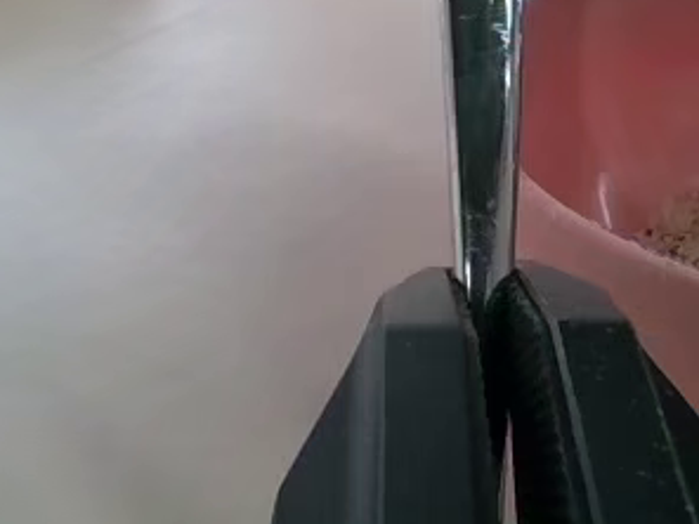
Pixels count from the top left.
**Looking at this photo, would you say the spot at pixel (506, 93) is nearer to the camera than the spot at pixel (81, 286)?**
yes

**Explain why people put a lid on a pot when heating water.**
A lid traps heat and steam, so the water boils faster.

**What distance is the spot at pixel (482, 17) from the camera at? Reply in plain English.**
From where the picture was taken, the spot at pixel (482, 17) is about 10.3 cm away.

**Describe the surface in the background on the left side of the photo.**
It is a plain, pale, blurry surface with a greyish-white look.

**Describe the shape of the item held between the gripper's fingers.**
long, narrow and straight

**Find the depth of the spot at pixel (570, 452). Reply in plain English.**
Judging by eye, the spot at pixel (570, 452) is 6.7 cm from the camera.

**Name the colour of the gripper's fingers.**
black or dark grey

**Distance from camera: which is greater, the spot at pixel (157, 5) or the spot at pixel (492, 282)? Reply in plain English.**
In terms of distance to the camera, between the spot at pixel (157, 5) and the spot at pixel (492, 282) the larger belongs to the spot at pixel (157, 5).

